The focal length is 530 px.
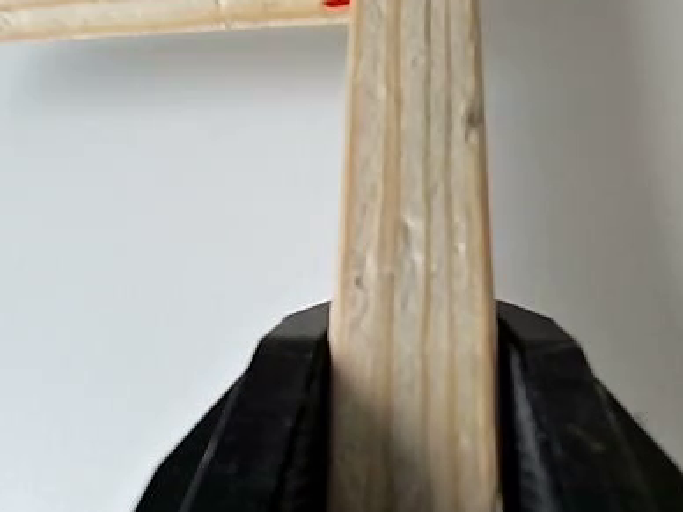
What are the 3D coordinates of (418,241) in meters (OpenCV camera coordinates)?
(0.011, -0.002, 0.076)

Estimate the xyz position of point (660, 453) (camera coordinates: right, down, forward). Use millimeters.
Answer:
(35, 21, 52)

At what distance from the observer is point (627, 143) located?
135mm

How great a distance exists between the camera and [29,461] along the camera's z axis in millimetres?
121

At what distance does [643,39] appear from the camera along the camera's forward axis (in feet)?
0.489

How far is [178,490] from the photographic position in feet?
0.193

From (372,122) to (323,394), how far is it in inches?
1.76

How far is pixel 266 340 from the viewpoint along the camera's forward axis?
77mm

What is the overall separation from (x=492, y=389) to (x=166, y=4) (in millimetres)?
117

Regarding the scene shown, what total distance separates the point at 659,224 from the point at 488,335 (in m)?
0.084

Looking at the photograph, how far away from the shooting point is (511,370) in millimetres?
68

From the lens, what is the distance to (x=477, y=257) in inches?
2.90

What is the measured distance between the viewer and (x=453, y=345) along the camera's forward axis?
68 mm

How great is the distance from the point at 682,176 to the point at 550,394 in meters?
0.100

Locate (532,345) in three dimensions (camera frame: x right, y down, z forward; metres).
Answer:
(0.026, 0.012, 0.069)

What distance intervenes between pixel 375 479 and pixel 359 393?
0.011 m

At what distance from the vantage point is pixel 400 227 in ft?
0.257

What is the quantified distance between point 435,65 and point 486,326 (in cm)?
4.7
